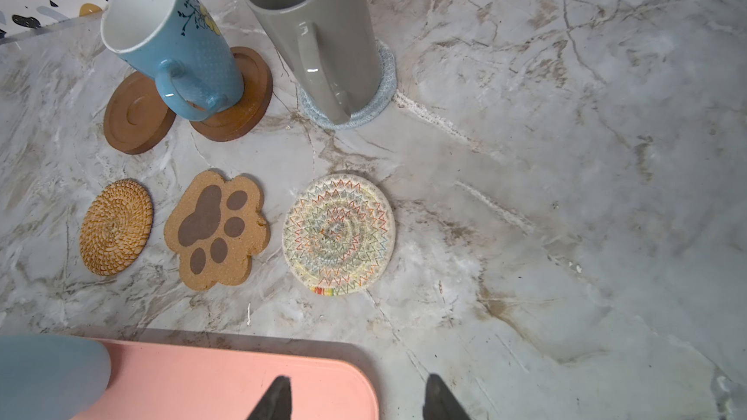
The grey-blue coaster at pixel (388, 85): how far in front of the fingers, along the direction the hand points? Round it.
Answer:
Something like 0.24 metres.
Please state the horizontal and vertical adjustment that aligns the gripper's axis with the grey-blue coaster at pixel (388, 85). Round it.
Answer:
Move the gripper 0.03 metres right and 0.07 metres up.
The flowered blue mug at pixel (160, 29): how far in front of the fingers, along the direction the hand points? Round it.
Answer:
Something like 0.20 metres.
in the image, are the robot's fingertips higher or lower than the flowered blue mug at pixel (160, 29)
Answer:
In the image, the robot's fingertips appear lower than the flowered blue mug at pixel (160, 29).
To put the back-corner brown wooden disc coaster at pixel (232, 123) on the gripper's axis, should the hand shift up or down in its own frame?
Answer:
Shift up.
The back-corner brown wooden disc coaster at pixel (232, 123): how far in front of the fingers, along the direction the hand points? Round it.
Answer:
Something like 0.27 metres.
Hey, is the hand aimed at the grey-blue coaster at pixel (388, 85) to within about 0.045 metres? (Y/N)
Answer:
N
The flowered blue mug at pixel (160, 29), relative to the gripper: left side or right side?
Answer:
That's left.
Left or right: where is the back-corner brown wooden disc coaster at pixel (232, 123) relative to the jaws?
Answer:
That's left.
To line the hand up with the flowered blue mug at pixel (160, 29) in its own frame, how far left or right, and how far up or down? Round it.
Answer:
Shift 0.15 metres left and 0.11 metres up.
